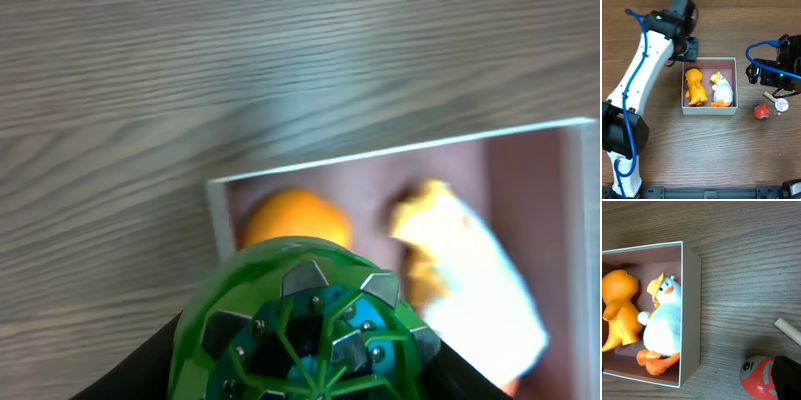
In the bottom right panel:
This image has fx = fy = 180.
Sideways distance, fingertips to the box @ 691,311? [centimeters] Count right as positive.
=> +1.0
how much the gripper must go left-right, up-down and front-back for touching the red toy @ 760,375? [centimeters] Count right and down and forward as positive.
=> +9.5, +10.8, +9.3
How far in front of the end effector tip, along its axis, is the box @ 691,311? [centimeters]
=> 16.6
